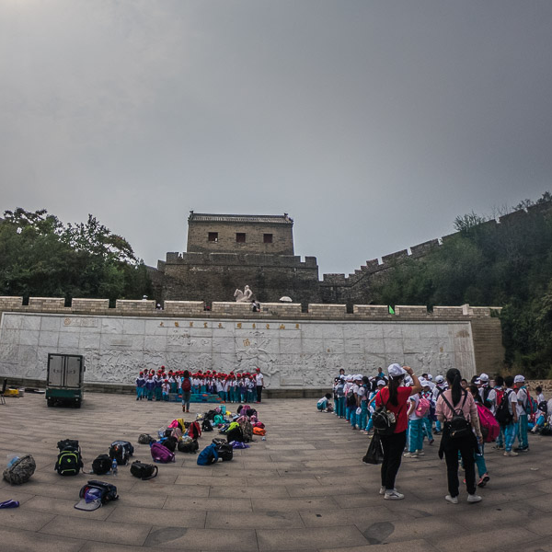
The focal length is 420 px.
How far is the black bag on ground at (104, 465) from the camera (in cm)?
551.2
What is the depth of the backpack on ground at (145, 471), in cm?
548.0
